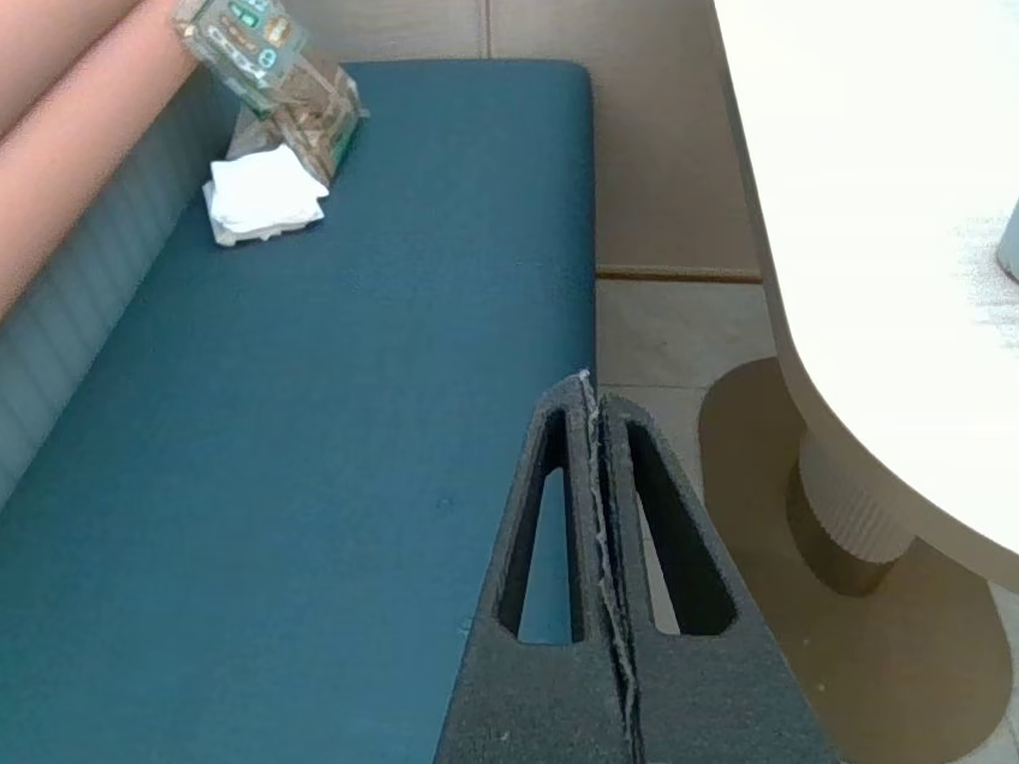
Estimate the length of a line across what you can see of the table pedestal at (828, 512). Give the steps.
Real size ≈ 71.5 cm
Edge pixels: (748, 364), (959, 756)
Size in pixels = sqrt((959 - 748)^2 + (756 - 364)^2) = 445 px
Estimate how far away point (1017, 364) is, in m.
0.363
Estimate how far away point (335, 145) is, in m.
1.081
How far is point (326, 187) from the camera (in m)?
1.053
